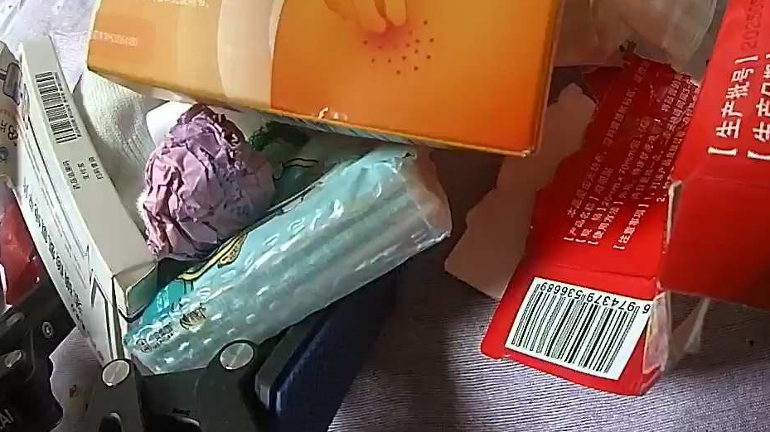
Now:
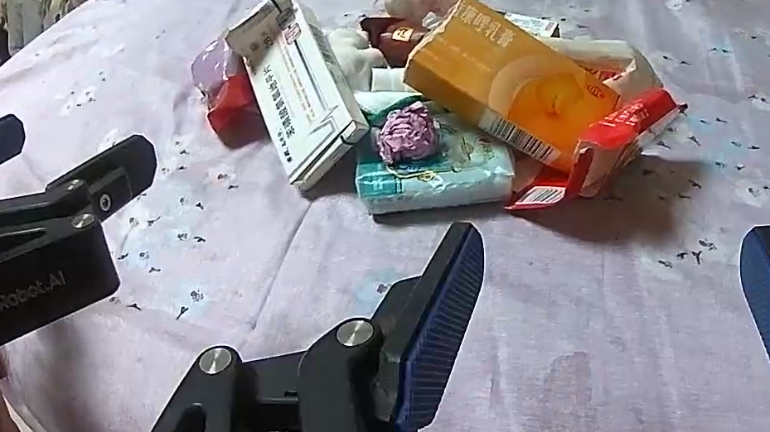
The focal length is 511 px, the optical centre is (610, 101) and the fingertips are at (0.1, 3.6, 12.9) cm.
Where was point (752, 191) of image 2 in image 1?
out of view
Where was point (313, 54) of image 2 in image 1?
[44, 138]
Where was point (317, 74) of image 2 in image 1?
[54, 176]
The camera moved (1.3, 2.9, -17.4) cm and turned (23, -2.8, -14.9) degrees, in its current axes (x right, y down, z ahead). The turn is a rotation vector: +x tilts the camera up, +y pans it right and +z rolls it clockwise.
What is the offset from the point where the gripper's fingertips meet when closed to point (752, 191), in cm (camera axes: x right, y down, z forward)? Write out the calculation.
In image 1: out of view, so can't triangulate
Depth ≈ 28.4 cm
Right of the camera ≈ 8.2 cm
Down from the camera ≈ 5.2 cm
Offset = (right, down, depth) − fingertips = (8.2, 5.2, 28.4) − (0.1, 3.6, 12.9) = (8.1, 1.6, 15.5) cm
If I closed now, would that point be between the fingertips? no
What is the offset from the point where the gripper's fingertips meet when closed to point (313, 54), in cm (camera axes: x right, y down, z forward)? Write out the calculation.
In image 1: (44, 138)
Lens distortion: too large to triangulate
Depth ≈ 24.9 cm
Right of the camera ≈ -16.5 cm
Down from the camera ≈ -2.6 cm
Offset = (right, down, depth) − fingertips = (-16.5, -2.6, 24.9) − (0.1, 3.6, 12.9) = (-16.6, -6.2, 12.0) cm
If I closed now, would that point be between the fingertips? no
